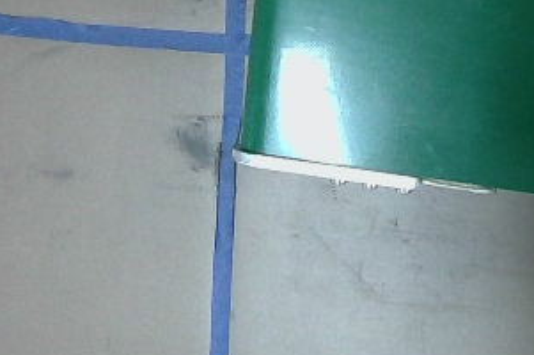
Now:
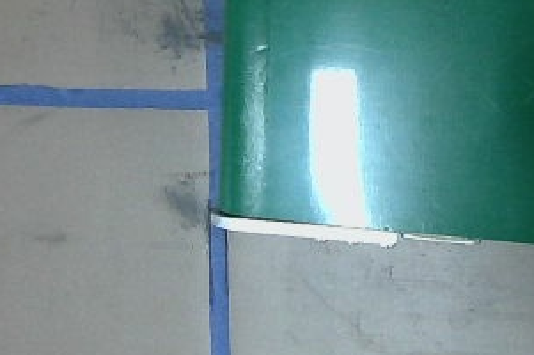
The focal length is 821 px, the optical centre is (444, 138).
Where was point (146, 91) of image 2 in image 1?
[164, 32]
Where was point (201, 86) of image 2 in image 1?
[220, 29]
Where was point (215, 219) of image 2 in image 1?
[237, 156]
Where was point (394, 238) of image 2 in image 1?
[413, 184]
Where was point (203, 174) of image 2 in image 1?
[216, 117]
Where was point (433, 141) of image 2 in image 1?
[457, 91]
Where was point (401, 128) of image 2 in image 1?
[427, 77]
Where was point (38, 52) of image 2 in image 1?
out of view
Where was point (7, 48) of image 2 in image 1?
out of view
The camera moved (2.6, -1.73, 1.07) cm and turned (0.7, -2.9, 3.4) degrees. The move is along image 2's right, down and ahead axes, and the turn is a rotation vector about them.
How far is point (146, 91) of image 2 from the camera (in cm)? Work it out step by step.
Match in image 1: (164, 32)
Lens distortion: small
Corrected for the turn = (164, 32) rotated by (-0.7, 2.9, -3.4) degrees = (205, 59)
Shift in x = 205 - 146 = 59 px
Pixels from centre = 205 - 444 = -239 px
Depth = (focal length * move right - pixels from centre * move ahead) / shift = (821 * 2.6 - (-239) * 1.07) / 59 = (2134.6 - (-255.73)) / 59 = 2390.33 / 59 = 40.5 cm
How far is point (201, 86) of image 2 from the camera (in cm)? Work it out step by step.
Match in image 1: (220, 29)
Lens distortion: small
Corrected for the turn = (220, 29) rotated by (-0.7, 2.9, -3.4) degrees = (259, 53)
Shift in x = 259 - 201 = 58 px
Pixels from centre = 259 - 444 = -185 px
Depth = (focal length * move right - pixels from centre * move ahead) / shift = (821 * 2.6 - (-185) * 1.07) / 58 = (2134.6 - (-197.95)) / 58 = 2332.55 / 58 = 40.2 cm
